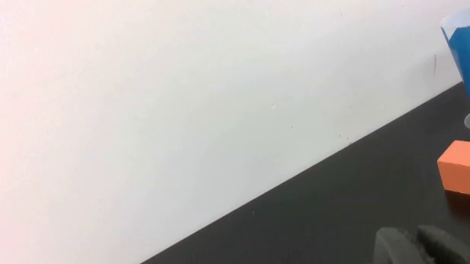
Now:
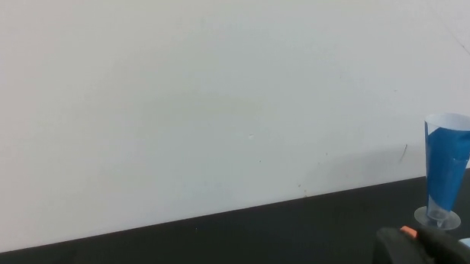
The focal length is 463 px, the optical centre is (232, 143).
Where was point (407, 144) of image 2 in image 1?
[435, 54]
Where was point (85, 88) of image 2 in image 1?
[101, 121]
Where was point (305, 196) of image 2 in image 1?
[349, 143]
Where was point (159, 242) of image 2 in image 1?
[223, 236]
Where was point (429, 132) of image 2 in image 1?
[448, 37]
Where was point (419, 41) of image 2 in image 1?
out of view
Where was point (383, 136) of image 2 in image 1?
[406, 55]
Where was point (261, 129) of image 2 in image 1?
[281, 95]
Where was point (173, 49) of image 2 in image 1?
[167, 52]
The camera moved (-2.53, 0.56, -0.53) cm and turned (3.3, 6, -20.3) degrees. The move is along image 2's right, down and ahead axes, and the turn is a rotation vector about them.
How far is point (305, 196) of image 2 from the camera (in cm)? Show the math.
Match in image 1: (349, 143)
Lens distortion: small
Without the rotation = (349, 143) rotated by (-3.3, -6, 20.3) degrees = (288, 200)
Parallax in x = 288 − 305 = -17 px
Pixels from centre = 288 − 232 = 56 px
Depth = (focal length × move right − pixels from centre × move ahead) ÷ parallax = (463 × (-2.53) − 56 × (-0.53)) ÷ (-17) = (-1171.39 − (-29.68)) ÷ (-17) = -1141.71 ÷ (-17) = 67.2 cm
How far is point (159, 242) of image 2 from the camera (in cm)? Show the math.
Match in image 1: (223, 236)
Lens distortion: small
Without the rotation = (223, 236) rotated by (-3.3, -6, 20.3) degrees = (137, 247)
Parallax in x = 137 − 159 = -22 px
Pixels from centre = 137 − 232 = -95 px
Depth = (focal length × move right − pixels from centre × move ahead) ÷ parallax = (463 × (-2.53) − (-95) × (-0.53)) ÷ (-22) = (-1171.39 − 50.35) ÷ (-22) = -1221.74 ÷ (-22) = 55.5 cm
